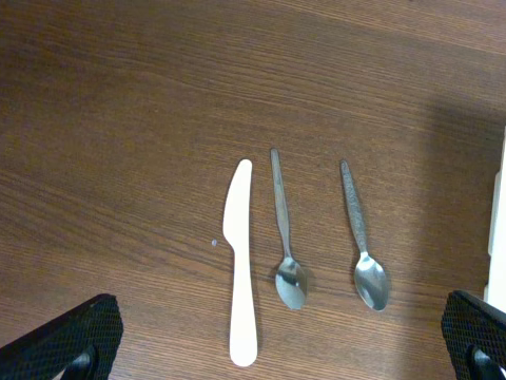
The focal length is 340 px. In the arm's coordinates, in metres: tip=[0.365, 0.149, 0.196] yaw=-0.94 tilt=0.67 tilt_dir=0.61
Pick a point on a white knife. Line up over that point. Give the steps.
White knife: at (235, 217)
Spot straight below the gripper: (278, 280)
Error right in the picture ≈ -0.038 m
Error up in the picture ≈ 0.053 m
Picture right, in the arm's axes = (cos(yaw), sin(yaw)) = (cos(-0.94), sin(-0.94)) = (0.590, -0.808)
Picture up, in the arm's axes = (-sin(yaw), cos(yaw)) = (0.808, 0.590)
Move = error right * picture right + error up * picture up = -0.038 * (0.590, -0.808) + 0.053 * (0.808, 0.590) = (0.020, 0.062) m
Target = tip + move = (0.365, 0.149) + (0.020, 0.062) = (0.385, 0.211) m
Length of the move = sqrt(0.020^2 + 0.062^2) = 0.065 m
Lined up before the move (within 0.02 m)? 0.065 >= 0.02, so no
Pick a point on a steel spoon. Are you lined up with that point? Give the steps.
Steel spoon: at (371, 280)
Spot straight below the gripper: (278, 280)
Error right in the picture ≈ 0.081 m
Error up in the picture ≈ 0.000 m
Picture right, in the arm's axes = (cos(yaw), sin(yaw)) = (cos(-0.94), sin(-0.94)) = (0.590, -0.808)
Picture up, in the arm's axes = (-sin(yaw), cos(yaw)) = (0.808, 0.590)
Move = error right * picture right + error up * picture up = 0.081 * (0.590, -0.808) + 0.000 * (0.808, 0.590) = (0.048, -0.065) m
Target = tip + move = (0.365, 0.149) + (0.048, -0.065) = (0.413, 0.084) m
Length of the move = sqrt(0.048^2 + (-0.065)^2) = 0.081 m
Lined up (within 0.02 m)? 0.081 >= 0.02, so no
